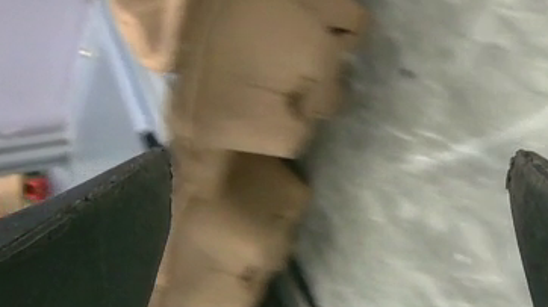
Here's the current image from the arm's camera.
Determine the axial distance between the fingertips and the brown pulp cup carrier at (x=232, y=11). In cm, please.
approx. 9.7 cm

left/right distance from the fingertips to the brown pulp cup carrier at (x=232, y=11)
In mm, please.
left by 48 mm

